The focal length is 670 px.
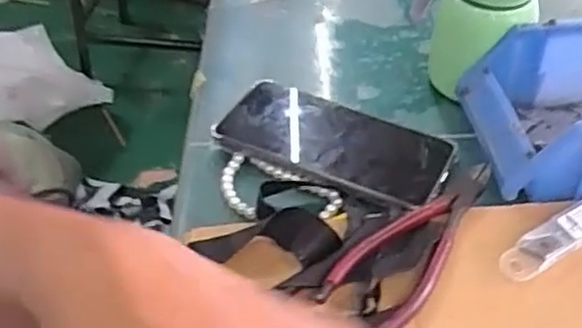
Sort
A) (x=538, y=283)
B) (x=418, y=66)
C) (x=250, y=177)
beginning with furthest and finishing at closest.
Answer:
(x=418, y=66)
(x=250, y=177)
(x=538, y=283)

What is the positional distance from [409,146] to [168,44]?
1512 millimetres

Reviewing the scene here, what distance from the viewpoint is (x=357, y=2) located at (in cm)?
65.9

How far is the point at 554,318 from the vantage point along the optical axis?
0.357 m

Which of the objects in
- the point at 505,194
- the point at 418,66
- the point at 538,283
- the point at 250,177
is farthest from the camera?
the point at 418,66

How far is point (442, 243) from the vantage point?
39.6 centimetres

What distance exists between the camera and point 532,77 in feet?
1.607

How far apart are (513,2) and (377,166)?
15.8 cm

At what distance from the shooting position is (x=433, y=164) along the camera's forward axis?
45.9 cm

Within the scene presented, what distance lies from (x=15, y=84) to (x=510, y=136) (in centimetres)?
126.3

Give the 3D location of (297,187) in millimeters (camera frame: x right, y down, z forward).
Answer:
(6, 16, 454)

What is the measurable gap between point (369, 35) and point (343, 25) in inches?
1.17

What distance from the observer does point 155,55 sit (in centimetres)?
191.3

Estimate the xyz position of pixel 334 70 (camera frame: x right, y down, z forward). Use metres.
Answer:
(0.038, -0.080, 0.569)

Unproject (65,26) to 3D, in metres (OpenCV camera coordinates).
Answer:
(-0.666, -0.412, 2.152)

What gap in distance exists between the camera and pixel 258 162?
475 mm

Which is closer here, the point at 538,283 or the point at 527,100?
the point at 538,283

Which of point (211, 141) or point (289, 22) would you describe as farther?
point (289, 22)

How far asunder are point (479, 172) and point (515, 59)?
0.322ft

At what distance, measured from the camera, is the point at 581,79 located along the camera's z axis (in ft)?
1.634

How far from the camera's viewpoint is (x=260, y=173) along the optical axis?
476mm

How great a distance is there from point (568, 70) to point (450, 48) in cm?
9.5
